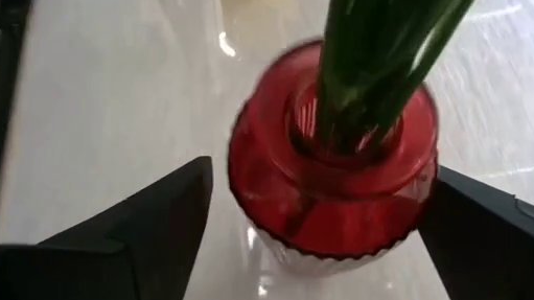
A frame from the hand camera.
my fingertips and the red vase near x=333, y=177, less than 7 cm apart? Yes.
